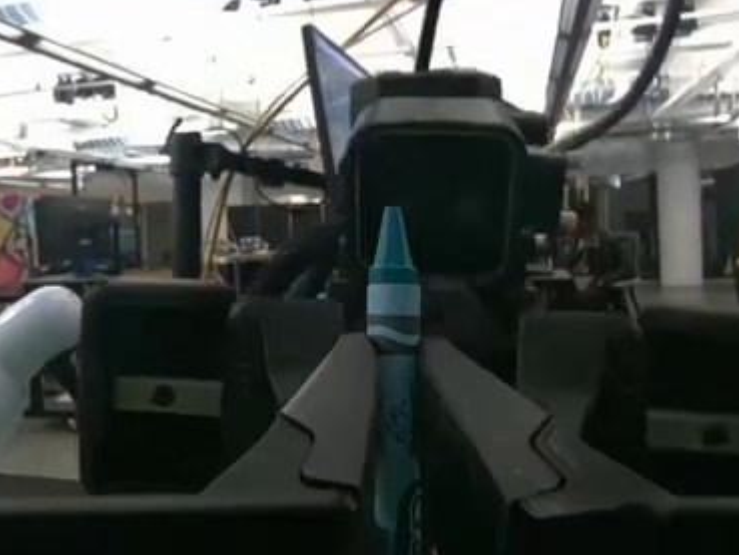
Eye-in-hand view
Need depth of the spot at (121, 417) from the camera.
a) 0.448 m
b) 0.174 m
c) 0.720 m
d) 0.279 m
b) 0.174 m
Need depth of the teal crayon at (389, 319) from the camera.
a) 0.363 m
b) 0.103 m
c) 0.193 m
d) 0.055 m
b) 0.103 m
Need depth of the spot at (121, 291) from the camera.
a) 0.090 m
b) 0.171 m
b) 0.171 m
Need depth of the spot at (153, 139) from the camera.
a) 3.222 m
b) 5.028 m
b) 5.028 m
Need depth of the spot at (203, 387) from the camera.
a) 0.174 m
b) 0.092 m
a) 0.174 m
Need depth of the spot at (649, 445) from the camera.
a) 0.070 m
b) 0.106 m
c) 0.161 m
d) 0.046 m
c) 0.161 m
